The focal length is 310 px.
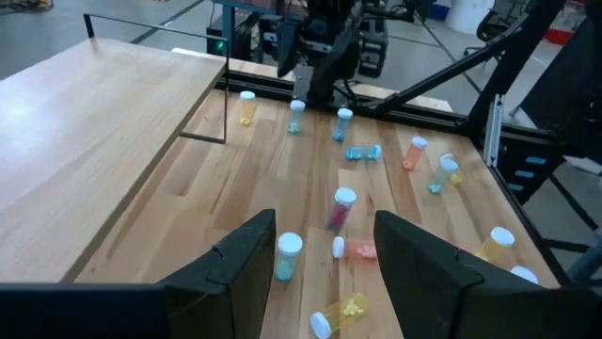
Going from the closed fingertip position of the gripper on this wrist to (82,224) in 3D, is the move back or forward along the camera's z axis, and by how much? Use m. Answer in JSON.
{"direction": "forward", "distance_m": 0.098}

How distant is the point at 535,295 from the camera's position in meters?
0.044

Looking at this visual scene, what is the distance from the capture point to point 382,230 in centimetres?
9.8

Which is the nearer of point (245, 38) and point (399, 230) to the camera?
point (399, 230)

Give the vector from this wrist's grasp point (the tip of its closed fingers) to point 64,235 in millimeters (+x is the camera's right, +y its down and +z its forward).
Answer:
(-168, 23, 90)

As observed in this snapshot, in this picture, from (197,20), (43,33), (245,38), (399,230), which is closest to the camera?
(399,230)

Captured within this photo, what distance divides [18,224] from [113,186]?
0.059 meters

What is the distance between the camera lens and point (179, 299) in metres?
0.036

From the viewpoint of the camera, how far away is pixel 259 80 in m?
0.708

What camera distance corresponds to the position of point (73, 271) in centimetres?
18.6

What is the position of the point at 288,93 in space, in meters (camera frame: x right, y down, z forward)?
(-0.033, -0.175, 0.680)

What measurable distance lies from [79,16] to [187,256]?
3786mm

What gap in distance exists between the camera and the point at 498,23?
365.2 centimetres

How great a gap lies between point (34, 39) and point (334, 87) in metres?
3.053

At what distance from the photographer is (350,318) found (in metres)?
0.337

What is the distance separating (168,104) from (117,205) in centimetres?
15.2

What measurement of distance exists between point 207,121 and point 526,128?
75.2 cm

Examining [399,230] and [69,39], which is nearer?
[399,230]

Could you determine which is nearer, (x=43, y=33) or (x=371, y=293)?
(x=371, y=293)

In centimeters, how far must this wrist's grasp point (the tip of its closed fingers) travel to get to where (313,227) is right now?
32.3

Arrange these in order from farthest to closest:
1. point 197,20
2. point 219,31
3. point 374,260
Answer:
point 197,20 > point 219,31 > point 374,260

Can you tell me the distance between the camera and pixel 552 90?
2.640 m

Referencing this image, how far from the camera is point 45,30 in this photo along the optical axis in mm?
2648

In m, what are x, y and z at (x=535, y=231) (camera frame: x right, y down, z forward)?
(0.381, 0.097, 0.494)

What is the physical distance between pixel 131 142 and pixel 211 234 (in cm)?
15.9

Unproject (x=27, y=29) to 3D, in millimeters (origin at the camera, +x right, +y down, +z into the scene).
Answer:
(-2376, -1227, 2607)

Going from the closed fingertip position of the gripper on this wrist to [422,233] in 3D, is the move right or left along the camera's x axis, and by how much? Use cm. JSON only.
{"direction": "right", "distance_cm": 2.4}
